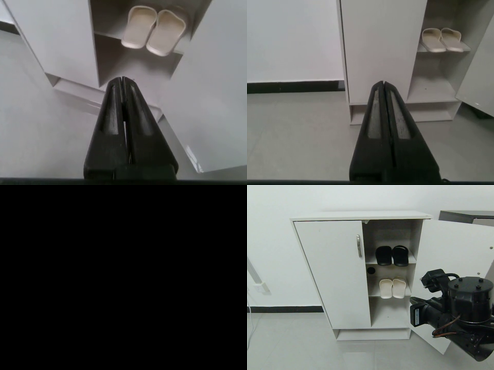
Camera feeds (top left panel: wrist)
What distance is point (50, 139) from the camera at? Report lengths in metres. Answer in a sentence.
The camera is 0.792 m from point (50, 139).
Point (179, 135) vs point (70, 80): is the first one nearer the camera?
yes
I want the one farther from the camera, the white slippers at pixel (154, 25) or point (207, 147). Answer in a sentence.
The white slippers at pixel (154, 25) are the more distant one.
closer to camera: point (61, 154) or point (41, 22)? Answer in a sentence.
The closer one is point (41, 22).
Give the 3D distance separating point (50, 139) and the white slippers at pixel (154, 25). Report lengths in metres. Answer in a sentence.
It comes to 0.680 m.
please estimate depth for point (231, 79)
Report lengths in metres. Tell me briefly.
About 0.355 m from the camera.
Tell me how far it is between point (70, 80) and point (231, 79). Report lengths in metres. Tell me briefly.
Just about 0.602 m.
